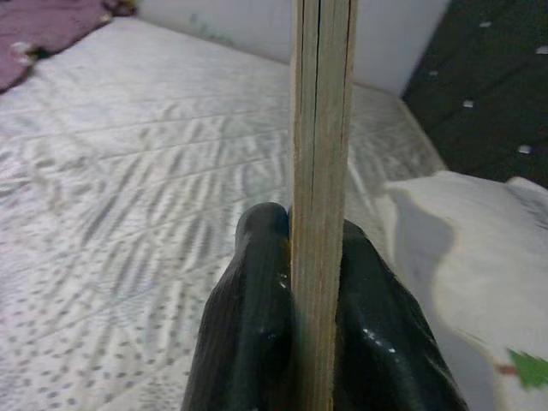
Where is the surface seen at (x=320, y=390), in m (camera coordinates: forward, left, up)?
(0.065, -0.008, -0.035)

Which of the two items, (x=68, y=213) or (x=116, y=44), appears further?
(x=116, y=44)

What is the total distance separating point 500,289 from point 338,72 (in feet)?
1.619

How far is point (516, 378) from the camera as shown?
0.379 m

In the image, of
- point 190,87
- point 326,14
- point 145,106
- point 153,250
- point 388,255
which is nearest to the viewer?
point 326,14

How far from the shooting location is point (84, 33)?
1.025 metres

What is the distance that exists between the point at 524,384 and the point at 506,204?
30.8 cm

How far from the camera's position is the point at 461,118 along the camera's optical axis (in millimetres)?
1001

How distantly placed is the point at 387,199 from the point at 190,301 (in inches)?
17.20

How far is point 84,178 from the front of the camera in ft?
1.922

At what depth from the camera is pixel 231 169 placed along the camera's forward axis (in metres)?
0.722

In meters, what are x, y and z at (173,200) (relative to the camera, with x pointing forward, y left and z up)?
(0.604, 0.177, 0.006)

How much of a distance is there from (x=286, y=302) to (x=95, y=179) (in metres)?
0.618

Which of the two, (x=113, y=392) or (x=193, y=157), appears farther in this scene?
(x=193, y=157)

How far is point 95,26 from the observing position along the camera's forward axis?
1085 millimetres

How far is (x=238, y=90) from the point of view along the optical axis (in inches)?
40.61

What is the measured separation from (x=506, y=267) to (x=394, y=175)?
0.473 metres

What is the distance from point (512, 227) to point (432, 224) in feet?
0.360

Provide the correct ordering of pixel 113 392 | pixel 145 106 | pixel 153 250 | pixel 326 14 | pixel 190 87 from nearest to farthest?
pixel 326 14 < pixel 113 392 < pixel 153 250 < pixel 145 106 < pixel 190 87

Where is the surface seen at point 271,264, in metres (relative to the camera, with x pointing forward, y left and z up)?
(0.068, 0.001, -0.012)

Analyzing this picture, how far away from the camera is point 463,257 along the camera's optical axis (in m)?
0.499

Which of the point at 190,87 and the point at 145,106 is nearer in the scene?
the point at 145,106

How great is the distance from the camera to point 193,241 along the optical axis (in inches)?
21.54
